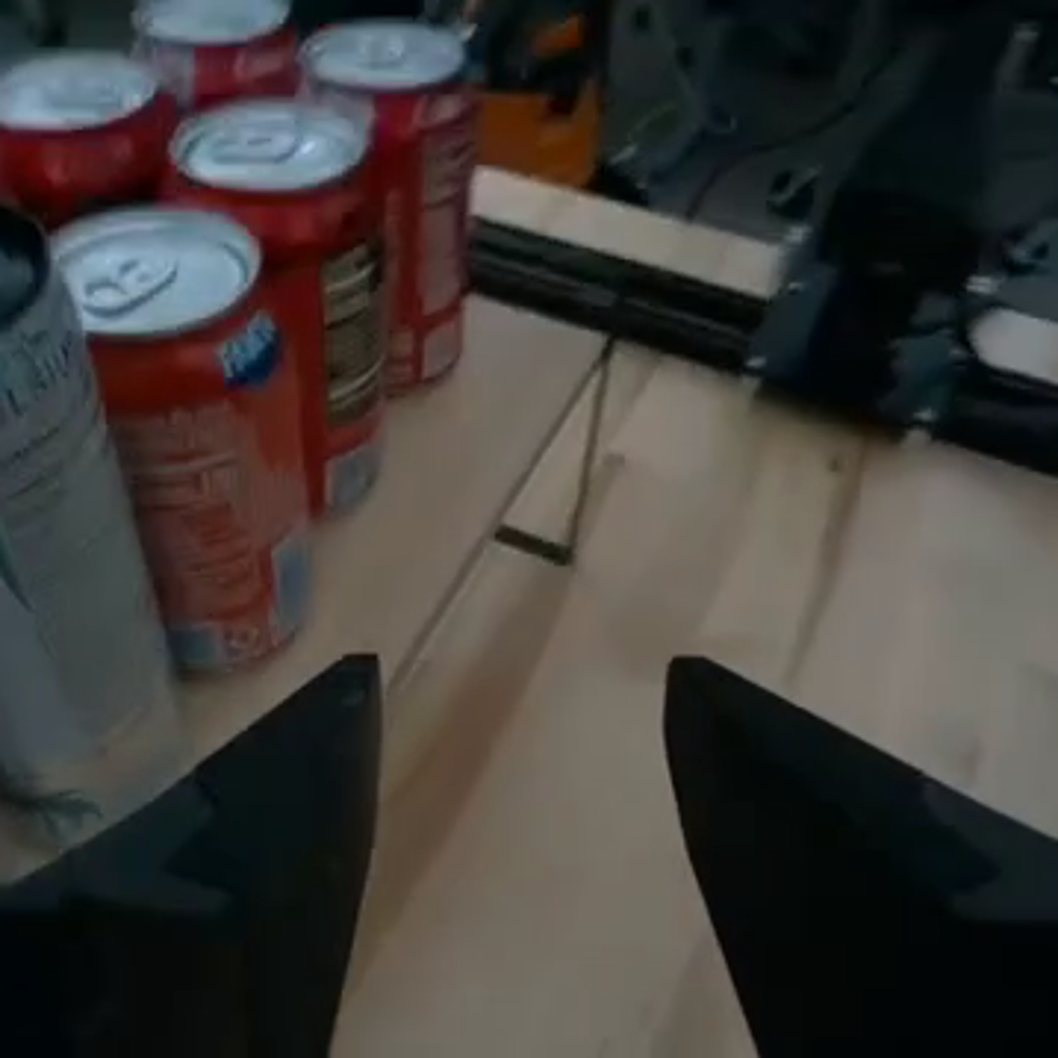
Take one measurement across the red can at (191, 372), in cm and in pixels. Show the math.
True size ≈ 12.7 cm
Endpoints: (144, 211), (274, 649)
Apparent size = √((274 - 144)² + (649 - 211)²) = 457 px
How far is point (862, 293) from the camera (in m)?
0.591
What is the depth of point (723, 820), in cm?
8.9
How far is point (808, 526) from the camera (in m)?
0.553
